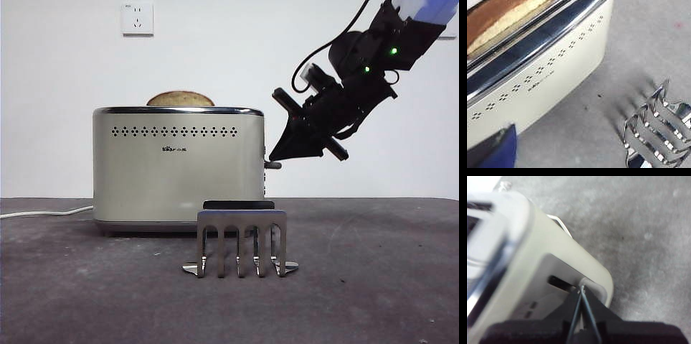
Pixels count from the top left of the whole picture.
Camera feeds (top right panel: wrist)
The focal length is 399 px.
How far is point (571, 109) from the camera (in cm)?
51.0
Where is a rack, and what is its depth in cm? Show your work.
Pixel: (662, 129)
Endpoints: (635, 113), (686, 157)
Apparent size = √((686 − 635)² + (157 − 113)²) = 67 px
True size ≈ 8.3 cm
Depth = focal length × true size / apparent size = 399 × 8.3 / 67 = 49.4 cm
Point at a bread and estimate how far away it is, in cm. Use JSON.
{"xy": [506, 16], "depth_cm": 33.3}
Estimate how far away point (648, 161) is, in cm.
48.9
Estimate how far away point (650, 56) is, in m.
0.555
